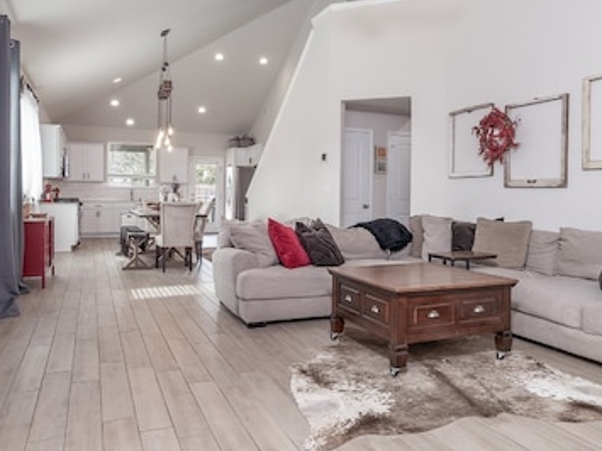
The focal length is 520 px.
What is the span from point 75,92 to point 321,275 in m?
7.44

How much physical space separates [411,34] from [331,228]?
2.91 metres

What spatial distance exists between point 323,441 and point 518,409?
3.59 feet

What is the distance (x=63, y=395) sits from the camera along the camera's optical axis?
303cm

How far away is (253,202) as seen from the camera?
10.2 meters

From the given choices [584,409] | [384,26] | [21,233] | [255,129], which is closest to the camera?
[584,409]

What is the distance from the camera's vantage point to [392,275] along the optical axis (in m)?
3.71

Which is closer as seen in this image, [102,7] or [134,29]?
[102,7]

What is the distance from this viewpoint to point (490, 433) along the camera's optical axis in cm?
246

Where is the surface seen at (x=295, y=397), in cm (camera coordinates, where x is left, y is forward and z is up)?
(2, 293, -95)

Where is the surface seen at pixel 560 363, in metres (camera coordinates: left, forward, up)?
(-1.78, 3.50, -0.95)

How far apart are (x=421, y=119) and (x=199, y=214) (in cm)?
366

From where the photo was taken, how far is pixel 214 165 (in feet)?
46.0

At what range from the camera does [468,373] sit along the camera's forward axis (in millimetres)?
3262

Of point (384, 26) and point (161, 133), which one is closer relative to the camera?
point (384, 26)

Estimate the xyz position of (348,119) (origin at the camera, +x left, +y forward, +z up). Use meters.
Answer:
(-0.71, 7.57, 1.56)

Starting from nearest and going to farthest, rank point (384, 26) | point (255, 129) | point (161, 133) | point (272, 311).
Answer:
point (272, 311), point (384, 26), point (161, 133), point (255, 129)

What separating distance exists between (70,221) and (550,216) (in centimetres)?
804

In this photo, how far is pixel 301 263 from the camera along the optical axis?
4731 mm

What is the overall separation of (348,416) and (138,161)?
1161 centimetres

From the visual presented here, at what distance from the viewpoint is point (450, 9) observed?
6216 millimetres

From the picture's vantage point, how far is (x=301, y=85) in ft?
26.9

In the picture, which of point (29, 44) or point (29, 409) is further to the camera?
point (29, 44)
